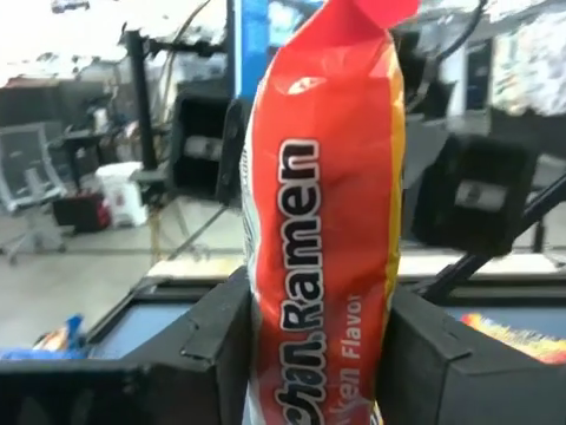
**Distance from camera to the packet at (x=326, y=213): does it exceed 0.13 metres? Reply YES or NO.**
NO

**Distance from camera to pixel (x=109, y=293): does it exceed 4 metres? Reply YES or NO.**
NO

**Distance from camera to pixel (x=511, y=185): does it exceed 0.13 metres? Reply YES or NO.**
YES

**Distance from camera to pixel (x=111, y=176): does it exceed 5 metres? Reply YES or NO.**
NO

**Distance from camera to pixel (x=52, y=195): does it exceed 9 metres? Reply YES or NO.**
NO

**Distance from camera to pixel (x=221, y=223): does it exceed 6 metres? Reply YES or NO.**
NO

